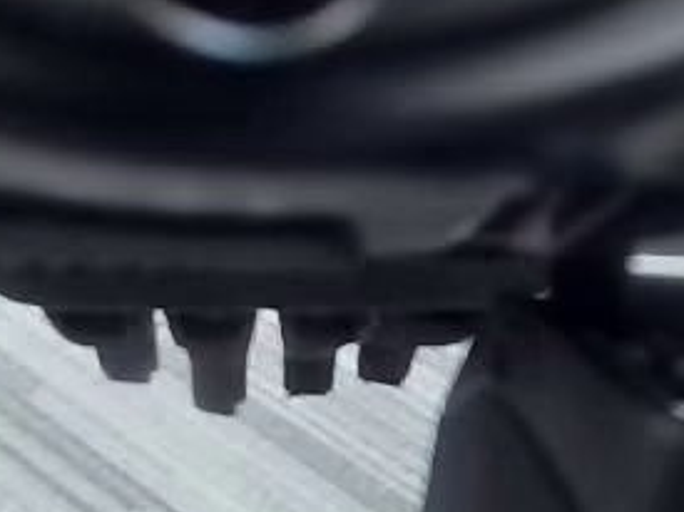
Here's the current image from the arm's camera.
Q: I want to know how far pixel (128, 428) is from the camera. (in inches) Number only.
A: 21.7
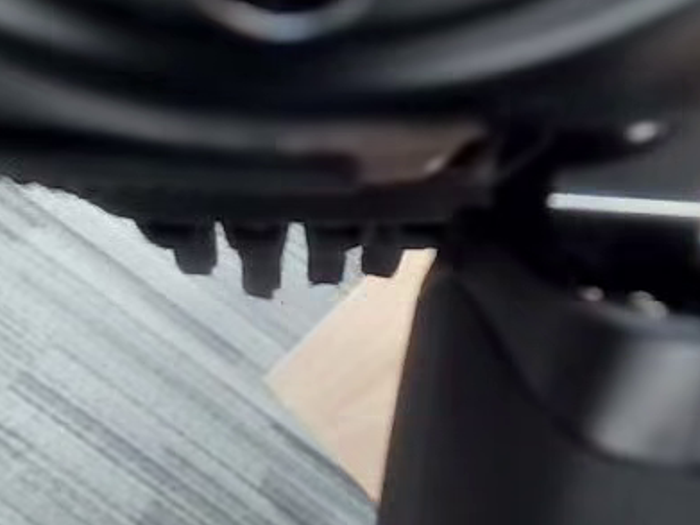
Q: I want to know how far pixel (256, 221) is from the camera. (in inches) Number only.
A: 2.7
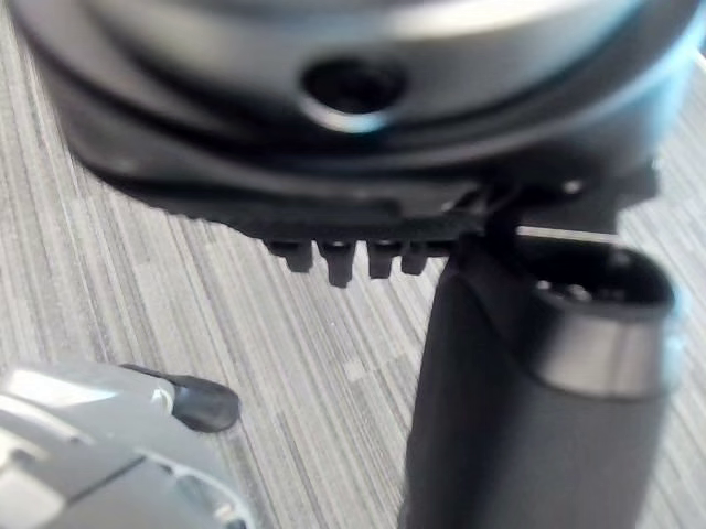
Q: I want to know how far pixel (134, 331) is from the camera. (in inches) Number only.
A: 19.6
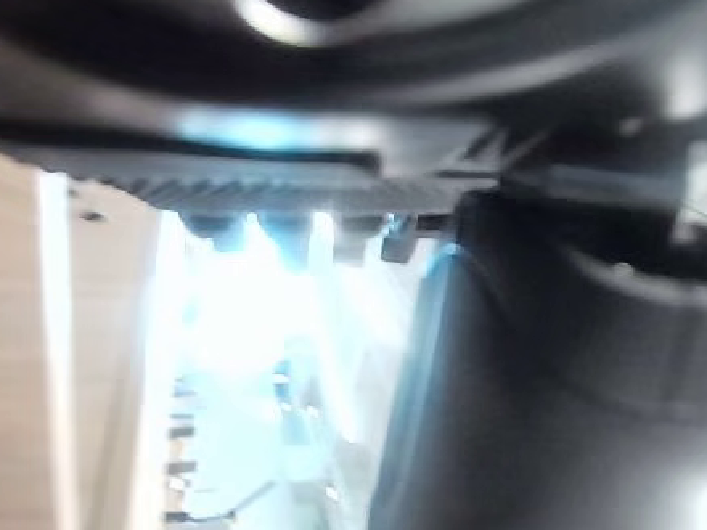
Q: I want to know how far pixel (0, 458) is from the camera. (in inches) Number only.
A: 5.0
